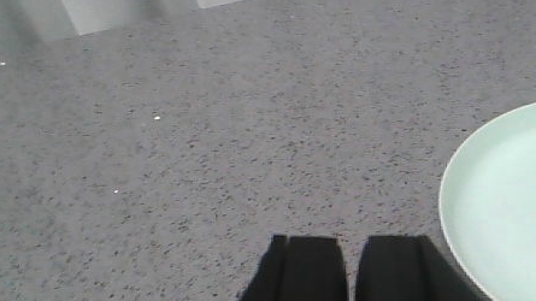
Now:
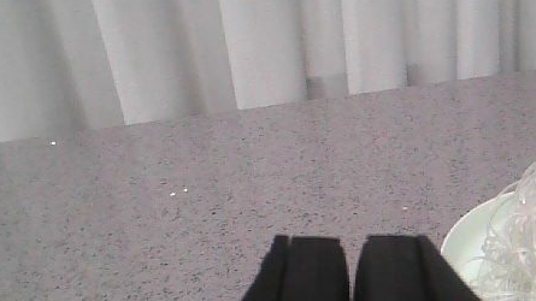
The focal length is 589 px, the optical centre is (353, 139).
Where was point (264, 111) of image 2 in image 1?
[230, 9]
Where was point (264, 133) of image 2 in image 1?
[233, 38]
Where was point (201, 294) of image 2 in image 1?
[192, 245]
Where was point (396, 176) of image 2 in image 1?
[383, 88]
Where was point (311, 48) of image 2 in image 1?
out of view
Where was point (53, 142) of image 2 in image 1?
[2, 62]
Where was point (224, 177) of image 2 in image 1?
[197, 99]
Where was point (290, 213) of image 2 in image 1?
[274, 142]
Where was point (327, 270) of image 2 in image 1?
on the gripper
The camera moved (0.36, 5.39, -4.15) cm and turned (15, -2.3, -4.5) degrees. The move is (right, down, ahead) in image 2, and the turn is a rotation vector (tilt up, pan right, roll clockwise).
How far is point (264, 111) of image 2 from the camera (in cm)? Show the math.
In image 1: (230, 9)
Lens distortion: small
With the camera's turn undone = (230, 9) rotated by (-15, 2.3, 4.5) degrees = (262, 158)
Disparity in y = 158 - 111 = 47 px
Pixels from centre = 158 - 139 = 19 px
Depth = (focal length * move down - pixels from centre * move ahead) / disparity = (589 * 5.39 - 19 * (-4.15)) / 47 = (3174.71 - (-78.85)) / 47 = 3253.56 / 47 = 69.2 cm
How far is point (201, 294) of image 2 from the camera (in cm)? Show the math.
In image 1: (192, 245)
Lens distortion: small
With the camera's turn undone = (192, 245) rotated by (-15, 2.3, 4.5) degrees = (190, 400)
Disparity in y = 400 - 294 = 106 px
Pixels from centre = 400 - 139 = 261 px
Depth = (focal length * move down - pixels from centre * move ahead) / disparity = (589 * 5.39 - 261 * (-4.15)) / 106 = (3174.71 - (-1083.15)) / 106 = 4257.86 / 106 = 40.2 cm
